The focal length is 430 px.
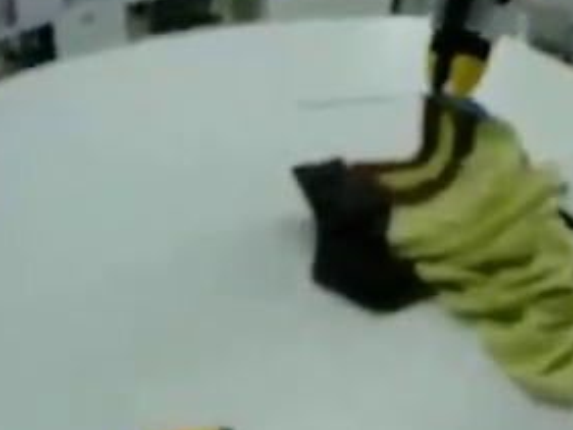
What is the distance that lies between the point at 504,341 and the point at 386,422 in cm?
9.9

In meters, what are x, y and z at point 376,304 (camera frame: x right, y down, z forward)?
(0.061, 0.062, 0.293)

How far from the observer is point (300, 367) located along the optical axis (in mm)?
259

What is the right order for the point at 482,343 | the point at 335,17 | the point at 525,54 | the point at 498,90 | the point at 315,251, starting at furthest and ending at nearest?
the point at 335,17
the point at 525,54
the point at 498,90
the point at 315,251
the point at 482,343

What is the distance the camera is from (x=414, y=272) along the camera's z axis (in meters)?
0.295

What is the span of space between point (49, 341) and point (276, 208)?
0.227m

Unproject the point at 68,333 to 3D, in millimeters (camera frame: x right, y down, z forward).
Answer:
(-169, 80, 289)

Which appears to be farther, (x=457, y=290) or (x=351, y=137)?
(x=351, y=137)

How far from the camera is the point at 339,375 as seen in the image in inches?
9.91

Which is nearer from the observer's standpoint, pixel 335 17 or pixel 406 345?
pixel 406 345

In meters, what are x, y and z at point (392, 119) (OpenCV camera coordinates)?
(0.134, -0.127, 0.550)

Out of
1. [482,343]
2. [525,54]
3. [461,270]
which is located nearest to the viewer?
[482,343]

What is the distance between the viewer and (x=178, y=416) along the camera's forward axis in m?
0.235

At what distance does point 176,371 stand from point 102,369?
55mm

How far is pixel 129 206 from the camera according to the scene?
1.350 ft

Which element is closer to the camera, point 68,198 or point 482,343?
point 482,343

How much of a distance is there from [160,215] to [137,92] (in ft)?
1.206

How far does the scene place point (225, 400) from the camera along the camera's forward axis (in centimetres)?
24.3

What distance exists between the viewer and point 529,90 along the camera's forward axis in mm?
681

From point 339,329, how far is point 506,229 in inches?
5.43

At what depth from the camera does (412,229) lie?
312mm

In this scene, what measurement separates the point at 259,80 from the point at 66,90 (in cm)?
39.8

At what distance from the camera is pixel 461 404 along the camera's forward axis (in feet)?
0.738
